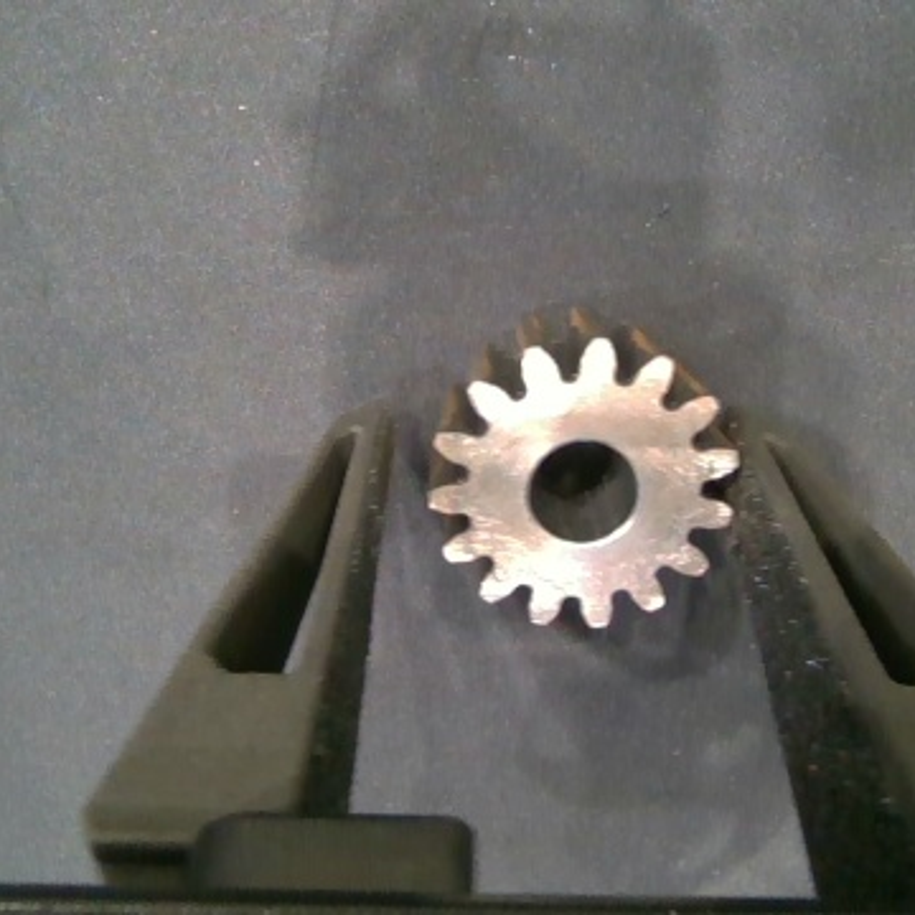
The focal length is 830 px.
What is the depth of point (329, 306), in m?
0.13
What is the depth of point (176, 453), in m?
0.14
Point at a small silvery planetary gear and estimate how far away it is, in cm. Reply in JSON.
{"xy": [575, 494], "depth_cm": 13.3}
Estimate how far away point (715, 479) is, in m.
0.12
